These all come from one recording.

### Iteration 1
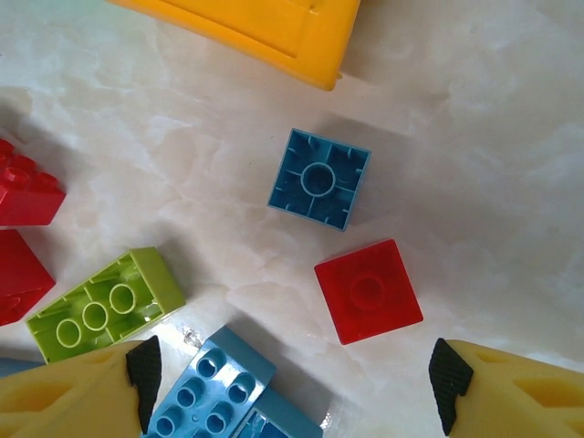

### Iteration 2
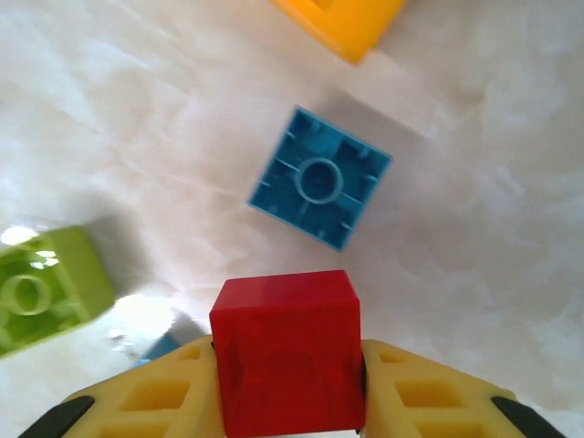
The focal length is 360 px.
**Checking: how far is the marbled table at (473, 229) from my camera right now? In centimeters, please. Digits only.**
12.8

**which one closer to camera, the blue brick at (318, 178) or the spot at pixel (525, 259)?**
blue brick at (318, 178)

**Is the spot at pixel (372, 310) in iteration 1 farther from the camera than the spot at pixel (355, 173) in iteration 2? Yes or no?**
yes

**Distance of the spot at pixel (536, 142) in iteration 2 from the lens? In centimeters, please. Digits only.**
12.4

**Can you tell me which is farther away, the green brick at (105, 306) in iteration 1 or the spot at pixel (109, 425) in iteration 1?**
green brick at (105, 306) in iteration 1

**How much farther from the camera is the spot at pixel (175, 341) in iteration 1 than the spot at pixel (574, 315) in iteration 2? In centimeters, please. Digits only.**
4.1

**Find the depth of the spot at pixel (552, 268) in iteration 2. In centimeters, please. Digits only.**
13.0

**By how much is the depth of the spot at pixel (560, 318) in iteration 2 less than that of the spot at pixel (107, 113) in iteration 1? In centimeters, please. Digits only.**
4.8

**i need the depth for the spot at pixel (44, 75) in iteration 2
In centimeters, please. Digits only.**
12.5

